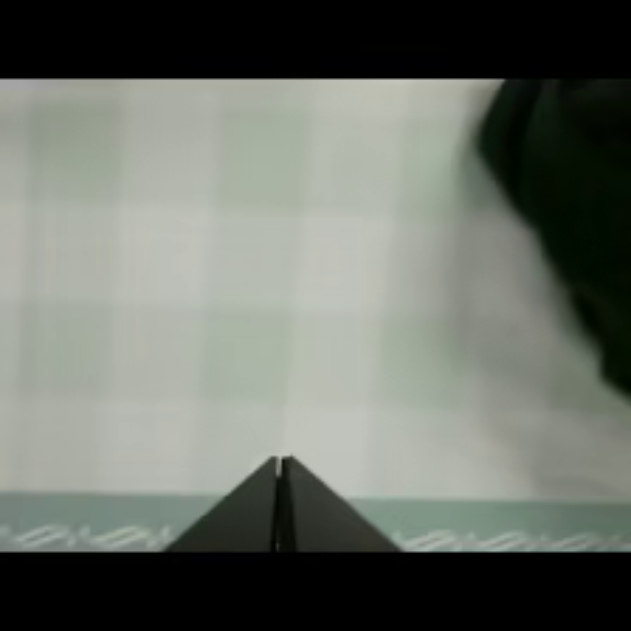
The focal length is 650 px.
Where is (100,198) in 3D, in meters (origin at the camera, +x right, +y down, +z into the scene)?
(-0.077, -0.067, 0.286)

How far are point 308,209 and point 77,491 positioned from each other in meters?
0.167

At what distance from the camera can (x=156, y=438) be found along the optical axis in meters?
0.296

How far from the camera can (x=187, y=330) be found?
0.961ft

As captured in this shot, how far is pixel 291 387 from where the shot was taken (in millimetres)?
297

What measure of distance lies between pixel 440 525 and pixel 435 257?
12.6cm

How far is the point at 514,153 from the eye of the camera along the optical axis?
0.292m

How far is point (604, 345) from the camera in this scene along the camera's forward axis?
302 millimetres

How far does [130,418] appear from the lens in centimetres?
29.5

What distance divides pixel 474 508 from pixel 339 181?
165 mm

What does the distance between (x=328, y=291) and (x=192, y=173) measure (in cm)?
8.0

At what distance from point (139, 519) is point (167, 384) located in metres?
0.065

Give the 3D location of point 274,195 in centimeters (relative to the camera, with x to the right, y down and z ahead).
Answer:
(0.0, -6.9, 28.9)

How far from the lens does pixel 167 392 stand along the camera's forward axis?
11.61 inches

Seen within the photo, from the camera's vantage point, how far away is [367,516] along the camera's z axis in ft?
1.000

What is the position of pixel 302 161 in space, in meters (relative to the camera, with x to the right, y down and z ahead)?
(0.013, -0.084, 0.288)

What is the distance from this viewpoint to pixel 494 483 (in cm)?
30.6

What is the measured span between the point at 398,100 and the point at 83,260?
15.7 centimetres
